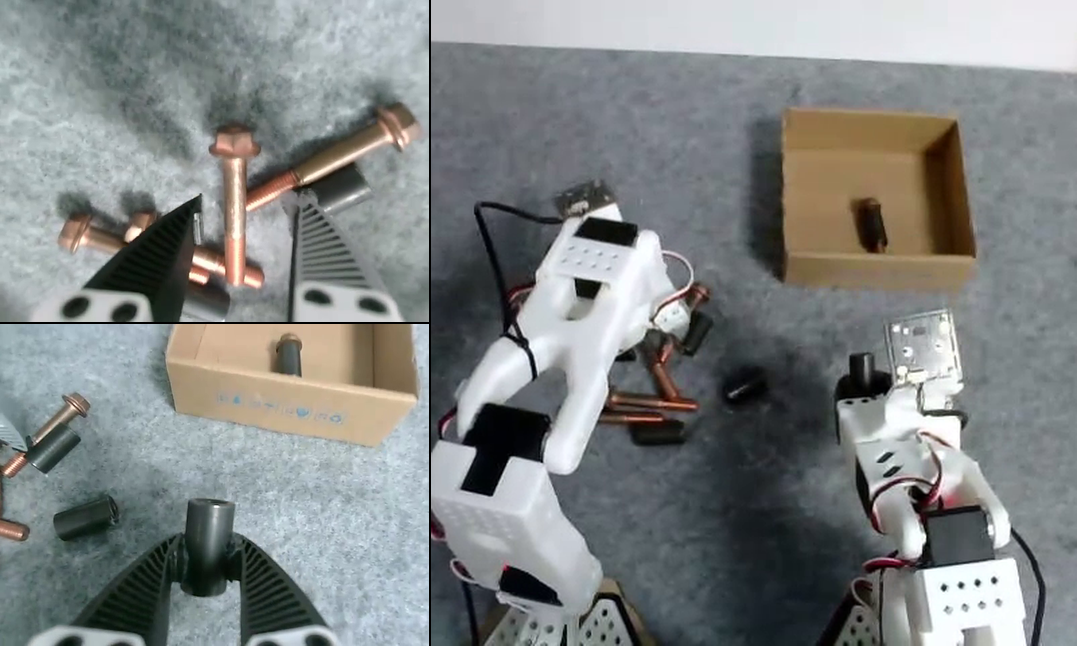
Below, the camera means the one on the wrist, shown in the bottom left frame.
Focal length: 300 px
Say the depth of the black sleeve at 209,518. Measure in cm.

11.4 centimeters

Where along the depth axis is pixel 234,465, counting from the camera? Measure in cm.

20.9 centimeters

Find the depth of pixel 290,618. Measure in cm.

8.2 centimeters

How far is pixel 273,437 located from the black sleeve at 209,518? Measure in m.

0.124 meters

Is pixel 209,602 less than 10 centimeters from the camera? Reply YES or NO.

NO

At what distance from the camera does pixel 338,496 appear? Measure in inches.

7.9 inches

